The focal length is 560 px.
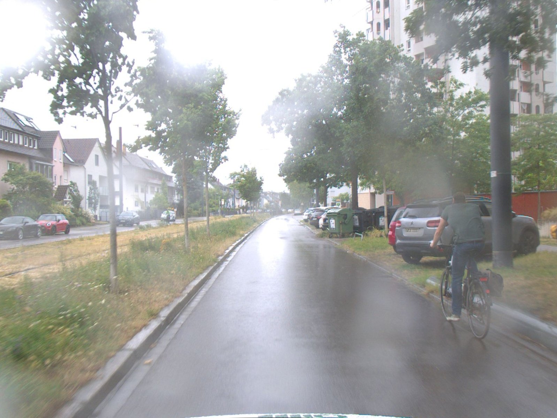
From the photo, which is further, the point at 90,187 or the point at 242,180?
the point at 90,187

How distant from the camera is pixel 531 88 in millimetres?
10169

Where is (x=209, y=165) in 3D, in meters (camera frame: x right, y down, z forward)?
(-2.83, -1.69, 23.01)

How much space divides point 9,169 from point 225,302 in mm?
49475

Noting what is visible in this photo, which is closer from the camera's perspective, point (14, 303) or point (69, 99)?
point (14, 303)

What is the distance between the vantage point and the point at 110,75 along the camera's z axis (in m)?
8.76

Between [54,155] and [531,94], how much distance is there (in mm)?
57803

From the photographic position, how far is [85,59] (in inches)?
353

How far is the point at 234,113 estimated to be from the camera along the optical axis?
21.7 meters

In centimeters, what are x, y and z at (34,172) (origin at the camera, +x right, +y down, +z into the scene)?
(-2118, -304, 4852)

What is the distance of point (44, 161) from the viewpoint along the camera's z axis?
193ft

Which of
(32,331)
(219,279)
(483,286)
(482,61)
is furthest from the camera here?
(219,279)

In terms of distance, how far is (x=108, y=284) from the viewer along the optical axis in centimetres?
890

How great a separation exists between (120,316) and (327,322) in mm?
2678

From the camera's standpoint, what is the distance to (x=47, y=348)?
4745 mm

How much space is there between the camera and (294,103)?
2857 centimetres

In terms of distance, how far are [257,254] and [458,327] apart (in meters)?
11.9

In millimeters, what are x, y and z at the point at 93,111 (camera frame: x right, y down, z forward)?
(-2876, -1445, 8680)

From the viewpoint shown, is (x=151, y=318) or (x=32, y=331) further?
(x=151, y=318)

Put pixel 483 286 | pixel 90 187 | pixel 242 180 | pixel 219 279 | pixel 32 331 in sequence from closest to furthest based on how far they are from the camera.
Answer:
pixel 32 331
pixel 483 286
pixel 219 279
pixel 242 180
pixel 90 187

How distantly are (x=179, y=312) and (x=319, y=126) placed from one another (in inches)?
863

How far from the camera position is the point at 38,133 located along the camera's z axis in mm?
61216

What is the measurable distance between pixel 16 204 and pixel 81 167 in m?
25.4
